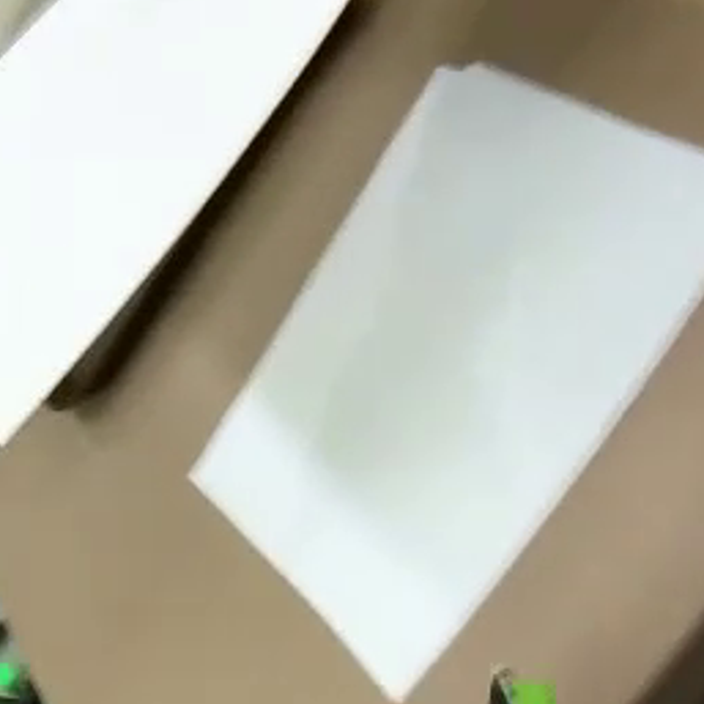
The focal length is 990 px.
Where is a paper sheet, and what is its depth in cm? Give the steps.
Location: (530, 242)
Endpoints: (305, 594), (611, 117)
Size in pixels = √((611 - 305)² + (594 - 117)²) = 567 px
Actual size ≈ 29.5 cm
Depth = focal length × actual size / size in pixels = 990 × 29.5 / 567 = 51.5 cm
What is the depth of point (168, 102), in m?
0.367
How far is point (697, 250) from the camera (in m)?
0.404
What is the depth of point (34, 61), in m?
0.438
